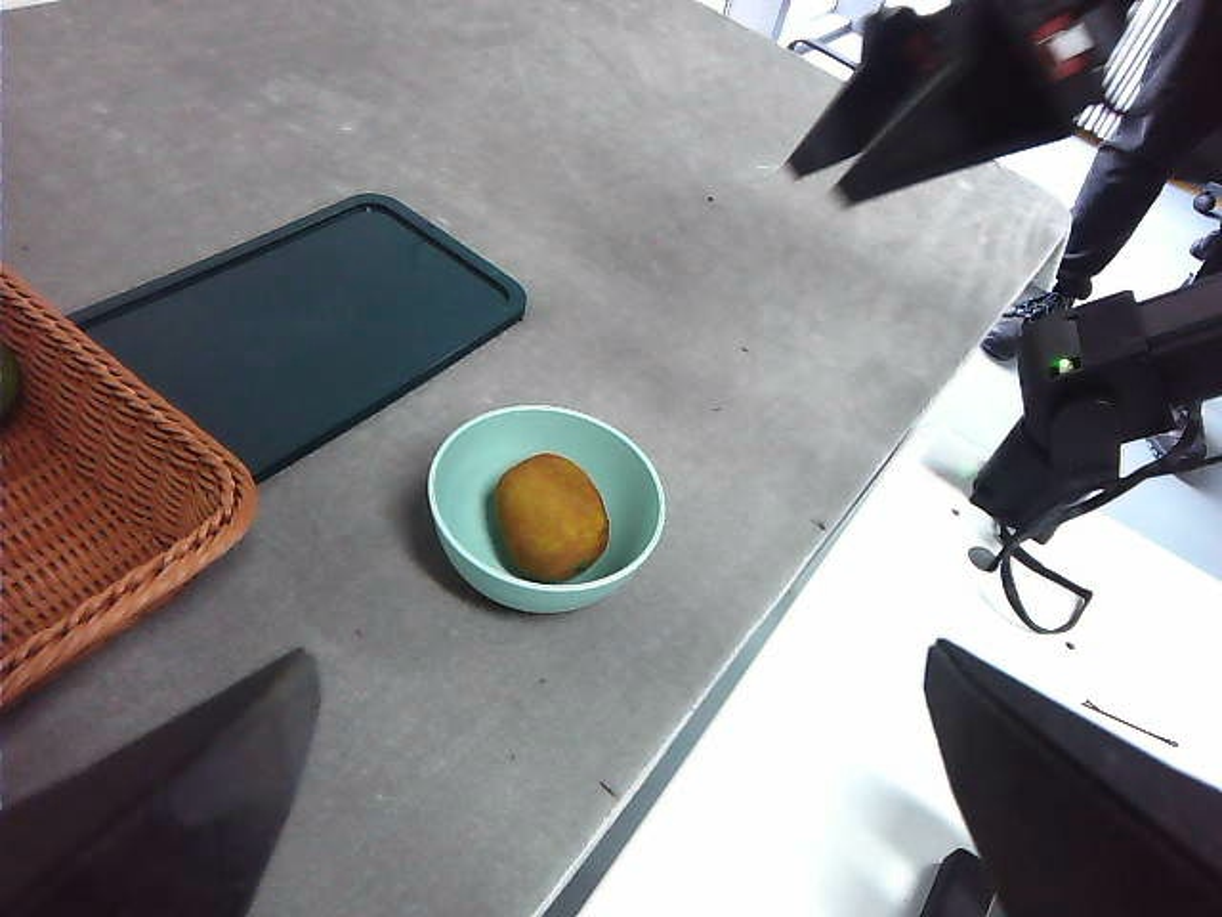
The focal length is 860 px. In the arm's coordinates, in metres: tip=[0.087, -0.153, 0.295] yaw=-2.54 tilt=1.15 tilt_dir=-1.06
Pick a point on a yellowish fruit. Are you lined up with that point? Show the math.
Yellowish fruit: pixel (552, 514)
Where the gripper would land, going straight down: below the image
Gap right in the image: about 0.006 m
Gap up in the image: about 0.228 m
Image right, in the arm's axes = (cos(yaw), sin(yaw)) = (cos(-2.54), sin(-2.54)) = (-0.824, -0.566)
Image up, in the arm's axes = (-sin(yaw), cos(yaw)) = (0.566, -0.824)
Move = gap right * image right + gap up * image up = 0.006 * (-0.824, -0.566) + 0.228 * (0.566, -0.824) = (0.124, -0.191) m
Target = tip + move = (0.087, -0.153) + (0.124, -0.191) = (0.211, -0.344) m
Length of the move = sqrt(0.124^2 + (-0.191)^2) = 0.228 m
Lined up (within 0.02 m)? 0.228 >= 0.02, so no
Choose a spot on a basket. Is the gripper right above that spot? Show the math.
Basket: pixel (96, 499)
Where the gripper would land, going straight down: below the image
Gap right in the image: about -0.215 m
Gap up in the image: about 0.222 m
Image right, in the arm's axes = (cos(yaw), sin(yaw)) = (cos(-2.54), sin(-2.54)) = (-0.824, -0.566)
Image up, in the arm's axes = (-sin(yaw), cos(yaw)) = (0.566, -0.824)
Move = gap right * image right + gap up * image up = -0.215 * (-0.824, -0.566) + 0.222 * (0.566, -0.824) = (0.303, -0.061) m
Target = tip + move = (0.087, -0.153) + (0.303, -0.061) = (0.390, -0.214) m
Length of the move = sqrt(0.303^2 + (-0.061)^2) = 0.309 m
Lined up (within 0.02 m)? 0.309 >= 0.02, so no
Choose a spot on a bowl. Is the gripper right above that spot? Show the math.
Bowl: pixel (459, 503)
Where the gripper would land, going straight down: below the image
Gap right in the image: about -0.043 m
Gap up in the image: about 0.244 m
Image right, in the arm's axes = (cos(yaw), sin(yaw)) = (cos(-2.54), sin(-2.54)) = (-0.824, -0.566)
Image up, in the arm's axes = (-sin(yaw), cos(yaw)) = (0.566, -0.824)
Move = gap right * image right + gap up * image up = -0.043 * (-0.824, -0.566) + 0.244 * (0.566, -0.824) = (0.174, -0.177) m
Target = tip + move = (0.087, -0.153) + (0.174, -0.177) = (0.261, -0.330) m
Length of the move = sqrt(0.174^2 + (-0.177)^2) = 0.248 m
Lined up (within 0.02 m)? 0.248 >= 0.02, so no
